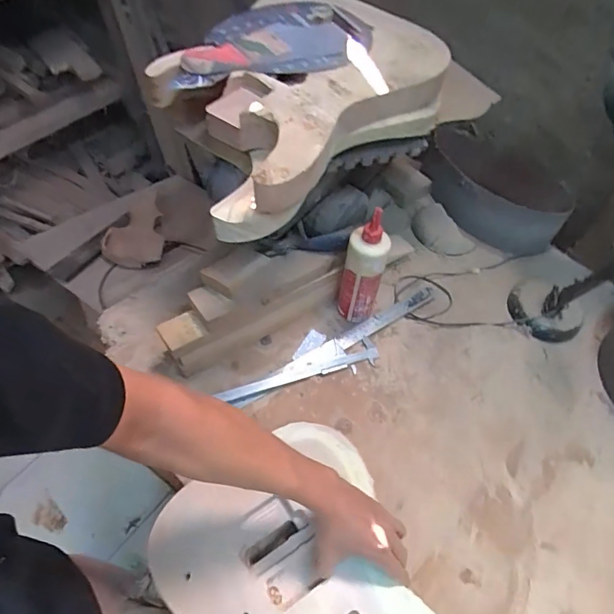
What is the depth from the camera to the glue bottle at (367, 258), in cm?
72.4
